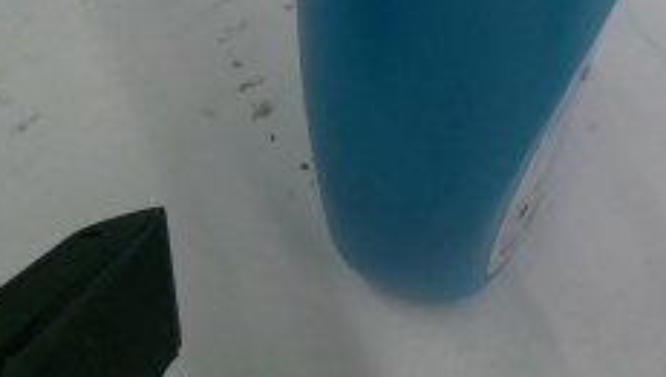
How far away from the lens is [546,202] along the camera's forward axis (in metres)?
0.164

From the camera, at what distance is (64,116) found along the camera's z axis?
192mm

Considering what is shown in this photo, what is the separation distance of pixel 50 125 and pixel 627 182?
0.165 metres

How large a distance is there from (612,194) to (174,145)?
0.123m

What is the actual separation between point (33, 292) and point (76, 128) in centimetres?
12.6

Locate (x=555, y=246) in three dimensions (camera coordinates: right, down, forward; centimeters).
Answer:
(5.8, 1.5, 15.8)

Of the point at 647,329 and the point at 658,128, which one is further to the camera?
the point at 658,128

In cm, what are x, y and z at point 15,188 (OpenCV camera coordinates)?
(-8.6, 0.0, 18.3)

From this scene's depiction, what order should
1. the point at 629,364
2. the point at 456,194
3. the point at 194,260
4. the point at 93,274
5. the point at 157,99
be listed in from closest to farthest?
the point at 93,274, the point at 456,194, the point at 629,364, the point at 194,260, the point at 157,99

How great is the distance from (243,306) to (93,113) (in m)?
0.076

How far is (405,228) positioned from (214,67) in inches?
4.02

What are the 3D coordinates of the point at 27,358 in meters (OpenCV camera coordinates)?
(-0.029, 0.017, 0.065)

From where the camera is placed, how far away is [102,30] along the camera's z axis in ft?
0.675

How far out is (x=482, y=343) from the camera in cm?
14.9

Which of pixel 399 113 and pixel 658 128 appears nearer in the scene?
pixel 399 113

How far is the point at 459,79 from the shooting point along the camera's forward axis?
8.6 cm

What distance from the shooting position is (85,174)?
0.183 m

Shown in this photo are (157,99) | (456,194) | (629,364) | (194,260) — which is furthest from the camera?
(157,99)

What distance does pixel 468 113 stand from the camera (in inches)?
3.54

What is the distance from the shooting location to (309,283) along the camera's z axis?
161 mm

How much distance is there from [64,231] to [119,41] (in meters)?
0.064

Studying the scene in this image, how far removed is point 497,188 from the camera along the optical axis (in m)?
0.103

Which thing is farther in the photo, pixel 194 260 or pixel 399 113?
pixel 194 260
